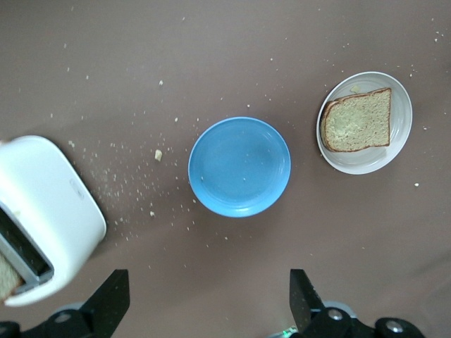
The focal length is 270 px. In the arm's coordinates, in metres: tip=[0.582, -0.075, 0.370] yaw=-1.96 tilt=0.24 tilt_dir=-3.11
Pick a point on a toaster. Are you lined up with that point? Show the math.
Toaster: pixel (42, 211)
Spot straight below the gripper: (202, 147)
Gap right in the picture ≈ -0.225 m
Gap up in the picture ≈ -0.051 m
Picture right, in the arm's axes = (cos(yaw), sin(yaw)) = (cos(-1.96), sin(-1.96)) = (-0.379, -0.925)
Picture up, in the arm's axes = (-sin(yaw), cos(yaw)) = (0.925, -0.379)
Move = gap right × picture right + gap up × picture up = -0.225 × (-0.379, -0.925) + (-0.051) × (0.925, -0.379) = (0.038, 0.227) m
Target = tip + move = (0.582, -0.075) + (0.038, 0.227) = (0.620, 0.152) m
Length of the move = √(0.038² + 0.227²) = 0.230 m
Lined up (within 0.02 m)? 0.230 ≥ 0.02, so no
